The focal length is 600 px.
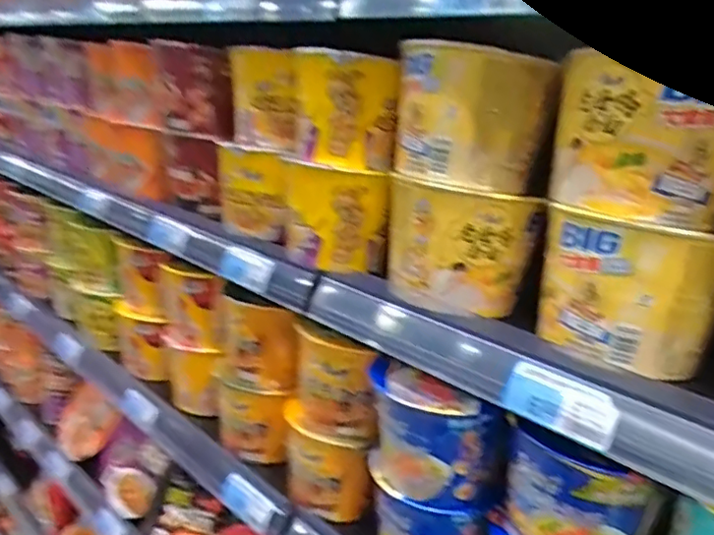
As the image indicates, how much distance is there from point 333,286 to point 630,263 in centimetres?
27.3

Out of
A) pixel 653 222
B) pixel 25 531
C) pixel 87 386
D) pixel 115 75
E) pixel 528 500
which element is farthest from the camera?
pixel 25 531

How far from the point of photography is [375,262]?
610 mm

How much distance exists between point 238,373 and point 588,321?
430 mm

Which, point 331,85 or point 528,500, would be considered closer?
point 528,500

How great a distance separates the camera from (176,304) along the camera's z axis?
801 millimetres

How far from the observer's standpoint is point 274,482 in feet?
2.60

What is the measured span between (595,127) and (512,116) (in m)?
0.08

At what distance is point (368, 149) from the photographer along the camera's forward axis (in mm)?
571

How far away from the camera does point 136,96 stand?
0.88 meters

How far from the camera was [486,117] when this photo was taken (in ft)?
1.53

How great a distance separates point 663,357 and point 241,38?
52.2 cm

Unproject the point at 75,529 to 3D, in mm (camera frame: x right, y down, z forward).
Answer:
(-557, 518, 1182)

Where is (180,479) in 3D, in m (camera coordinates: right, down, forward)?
(-0.271, 0.325, 0.917)

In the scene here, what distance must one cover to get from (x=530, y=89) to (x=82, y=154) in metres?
0.74

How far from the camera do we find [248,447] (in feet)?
2.41

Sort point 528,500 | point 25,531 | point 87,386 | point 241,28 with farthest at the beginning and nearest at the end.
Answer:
point 25,531
point 87,386
point 241,28
point 528,500

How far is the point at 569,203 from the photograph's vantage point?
436 millimetres

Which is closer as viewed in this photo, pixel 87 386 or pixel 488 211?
pixel 488 211

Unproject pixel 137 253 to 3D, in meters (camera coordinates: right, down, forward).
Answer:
(-0.319, -0.021, 0.869)

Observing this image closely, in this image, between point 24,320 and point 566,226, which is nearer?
point 566,226

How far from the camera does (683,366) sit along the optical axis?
424 millimetres

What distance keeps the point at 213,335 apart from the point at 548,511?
0.45 m
